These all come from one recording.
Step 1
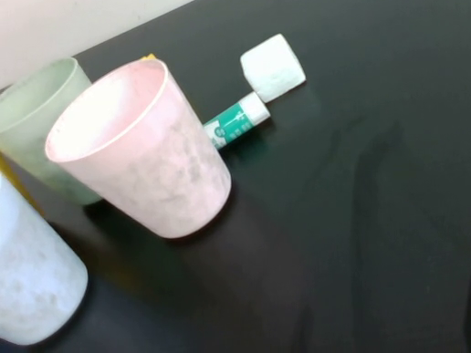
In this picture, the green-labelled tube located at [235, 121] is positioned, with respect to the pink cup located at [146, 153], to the right.
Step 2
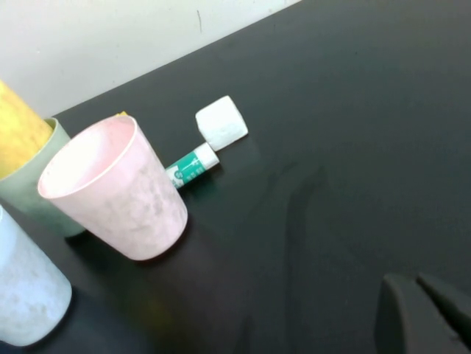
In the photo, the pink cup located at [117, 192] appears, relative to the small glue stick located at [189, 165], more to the left.
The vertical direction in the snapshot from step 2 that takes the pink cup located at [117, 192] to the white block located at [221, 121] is up.
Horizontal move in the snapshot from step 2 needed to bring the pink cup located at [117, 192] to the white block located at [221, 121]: right.
